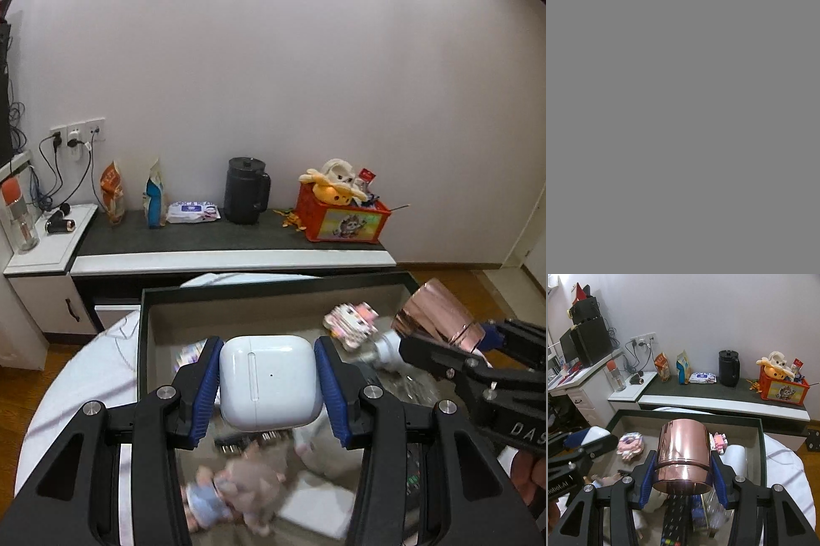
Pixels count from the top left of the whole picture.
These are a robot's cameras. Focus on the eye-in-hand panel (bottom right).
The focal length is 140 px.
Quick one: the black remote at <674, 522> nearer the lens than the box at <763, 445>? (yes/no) Yes
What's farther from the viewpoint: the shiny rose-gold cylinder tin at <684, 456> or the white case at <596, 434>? white case
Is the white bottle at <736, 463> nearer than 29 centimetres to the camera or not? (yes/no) Yes
